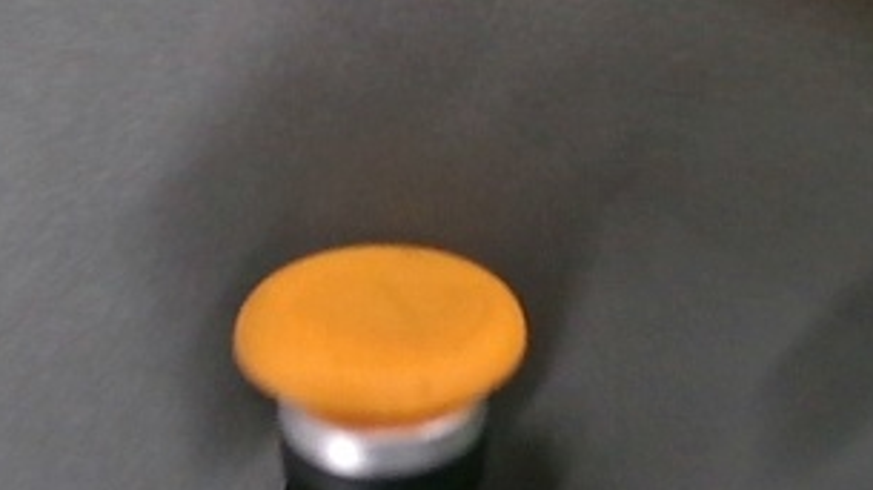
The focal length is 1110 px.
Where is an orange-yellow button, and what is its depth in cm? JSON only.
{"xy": [362, 333], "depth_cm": 14.4}
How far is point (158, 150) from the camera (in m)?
0.163
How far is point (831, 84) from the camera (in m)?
0.157
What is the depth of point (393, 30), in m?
0.156
